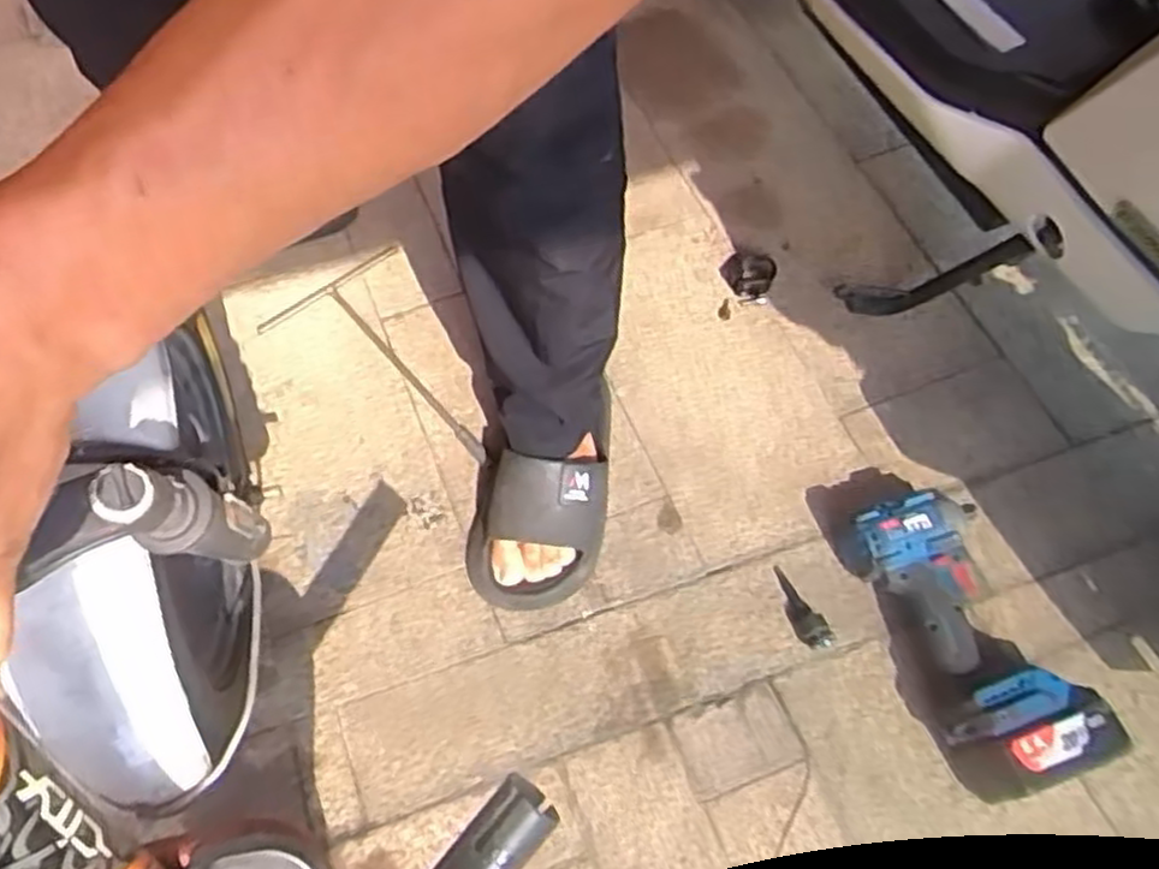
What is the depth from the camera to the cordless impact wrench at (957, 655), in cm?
80.4
